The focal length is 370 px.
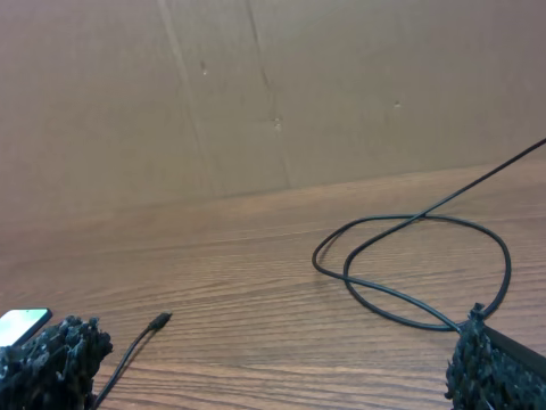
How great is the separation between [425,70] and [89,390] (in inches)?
22.17

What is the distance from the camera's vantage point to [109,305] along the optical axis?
18.28 inches

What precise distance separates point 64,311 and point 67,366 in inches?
18.28

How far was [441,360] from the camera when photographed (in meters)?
0.283

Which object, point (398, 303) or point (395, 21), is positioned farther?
point (395, 21)

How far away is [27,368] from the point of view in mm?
70

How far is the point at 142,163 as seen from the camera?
2.343 ft

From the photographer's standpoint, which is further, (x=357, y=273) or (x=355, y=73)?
(x=355, y=73)

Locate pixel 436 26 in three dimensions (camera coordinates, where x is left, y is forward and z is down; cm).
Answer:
(-22.5, 49.9, -24.5)

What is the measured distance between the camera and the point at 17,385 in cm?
6.7

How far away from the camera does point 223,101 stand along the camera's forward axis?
622mm

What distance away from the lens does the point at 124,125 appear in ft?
2.258

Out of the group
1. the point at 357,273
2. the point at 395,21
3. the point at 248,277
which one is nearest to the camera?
the point at 357,273

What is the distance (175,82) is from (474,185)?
19.56 inches

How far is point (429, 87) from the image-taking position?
21.04 inches

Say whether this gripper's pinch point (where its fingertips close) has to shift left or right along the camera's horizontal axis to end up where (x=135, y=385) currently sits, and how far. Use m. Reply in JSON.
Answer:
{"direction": "left", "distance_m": 0.126}

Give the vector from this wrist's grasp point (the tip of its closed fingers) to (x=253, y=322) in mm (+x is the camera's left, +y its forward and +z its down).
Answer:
(21, 278, 84)

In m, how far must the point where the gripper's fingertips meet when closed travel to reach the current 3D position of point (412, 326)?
0.264

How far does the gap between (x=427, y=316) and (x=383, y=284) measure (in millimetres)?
59

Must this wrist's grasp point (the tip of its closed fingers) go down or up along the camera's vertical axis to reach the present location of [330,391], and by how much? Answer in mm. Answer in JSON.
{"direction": "down", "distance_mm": 109}

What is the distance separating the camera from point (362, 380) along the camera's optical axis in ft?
0.936

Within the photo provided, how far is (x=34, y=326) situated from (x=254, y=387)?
31.2 centimetres

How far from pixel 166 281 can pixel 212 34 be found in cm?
38.2

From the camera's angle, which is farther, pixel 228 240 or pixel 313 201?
pixel 313 201

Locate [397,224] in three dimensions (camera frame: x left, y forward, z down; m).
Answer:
(-0.158, 0.465, 0.025)

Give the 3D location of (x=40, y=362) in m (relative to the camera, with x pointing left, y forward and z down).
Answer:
(0.046, 0.073, 0.031)

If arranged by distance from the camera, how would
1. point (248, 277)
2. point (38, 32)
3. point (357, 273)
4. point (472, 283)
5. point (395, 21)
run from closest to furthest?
1. point (472, 283)
2. point (357, 273)
3. point (248, 277)
4. point (395, 21)
5. point (38, 32)
